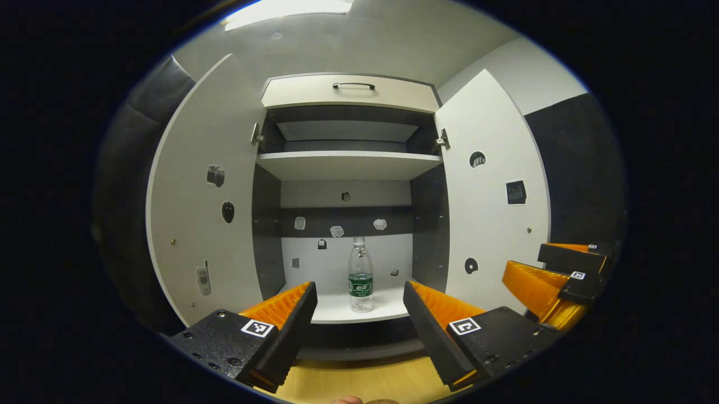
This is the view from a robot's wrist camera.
**Question:** Tell which is farther away: the point at (423, 198) or the point at (319, 88).
a: the point at (319, 88)
b: the point at (423, 198)
**Answer:** b: the point at (423, 198)

**Question:** What depth does the camera see the point at (374, 145) at?
a: 58 inches
b: 39 inches
c: 18 inches
d: 27 inches
**Answer:** d: 27 inches

**Question:** how far between the point at (374, 145) and the point at (447, 250)
a: 20 inches
b: 70 inches
c: 38 inches
d: 131 inches
**Answer:** a: 20 inches

**Question:** Need depth of the point at (356, 295) from the camera.
a: 7 inches
b: 15 inches
**Answer:** b: 15 inches

**Question:** How far away does the point at (312, 237) sit from the point where this was shot?
a: 6 inches
b: 3 inches
c: 24 inches
d: 12 inches
**Answer:** c: 24 inches

**Question:** Which object lies further away from the lens, the point at (374, 298) or the point at (447, 250)?
a: the point at (374, 298)
b: the point at (447, 250)
**Answer:** a: the point at (374, 298)

